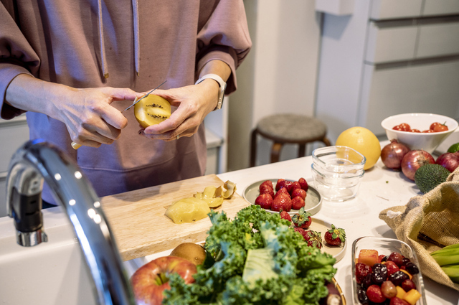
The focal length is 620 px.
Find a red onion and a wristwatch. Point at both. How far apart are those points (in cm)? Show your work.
Red onion: at (415, 162), depth ≈ 124.0 cm
Wristwatch: at (221, 90), depth ≈ 119.7 cm
Difference in the image plane ≈ 41.5 cm
Depth difference = 124.0 - 119.7 = 4.3 cm
Distance = √(difference in the image plane² + depth difference²) = √(41.5² + 4.3²) = 41.7 cm
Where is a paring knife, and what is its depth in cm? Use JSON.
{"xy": [135, 101], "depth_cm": 106.3}
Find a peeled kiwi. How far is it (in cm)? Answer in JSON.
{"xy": [152, 110], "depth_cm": 109.2}
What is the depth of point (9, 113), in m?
1.114
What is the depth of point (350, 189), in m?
1.201
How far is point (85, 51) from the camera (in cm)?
113.2
